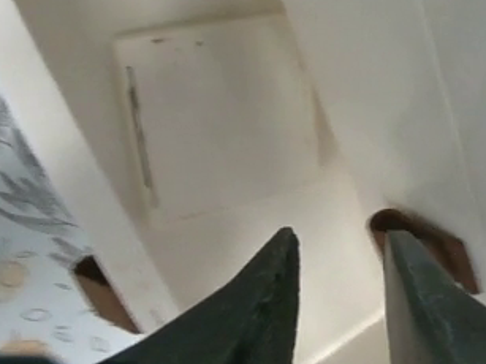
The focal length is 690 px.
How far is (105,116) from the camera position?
0.275m

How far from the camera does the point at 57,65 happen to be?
0.867ft

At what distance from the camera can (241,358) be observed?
0.082 m

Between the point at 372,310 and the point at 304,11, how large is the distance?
189 millimetres

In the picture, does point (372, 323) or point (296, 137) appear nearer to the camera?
point (296, 137)

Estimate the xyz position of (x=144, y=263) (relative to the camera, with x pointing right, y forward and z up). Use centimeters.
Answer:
(-2.9, 21.6, -2.5)

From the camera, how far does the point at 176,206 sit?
0.297 metres

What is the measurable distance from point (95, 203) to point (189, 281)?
0.111m

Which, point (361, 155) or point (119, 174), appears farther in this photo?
point (119, 174)

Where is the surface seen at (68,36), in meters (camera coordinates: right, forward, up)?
(-0.063, 0.262, 0.053)

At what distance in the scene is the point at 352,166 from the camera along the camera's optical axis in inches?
8.97

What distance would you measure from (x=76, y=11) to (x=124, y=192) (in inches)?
2.86

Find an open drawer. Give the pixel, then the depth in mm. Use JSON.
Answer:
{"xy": [193, 113], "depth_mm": 288}

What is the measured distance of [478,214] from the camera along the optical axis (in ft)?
0.560

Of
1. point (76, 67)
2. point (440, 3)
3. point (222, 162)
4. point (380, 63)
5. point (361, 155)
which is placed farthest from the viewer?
point (222, 162)

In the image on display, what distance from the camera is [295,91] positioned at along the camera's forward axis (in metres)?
0.297

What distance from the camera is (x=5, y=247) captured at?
0.278m

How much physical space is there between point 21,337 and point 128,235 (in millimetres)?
105
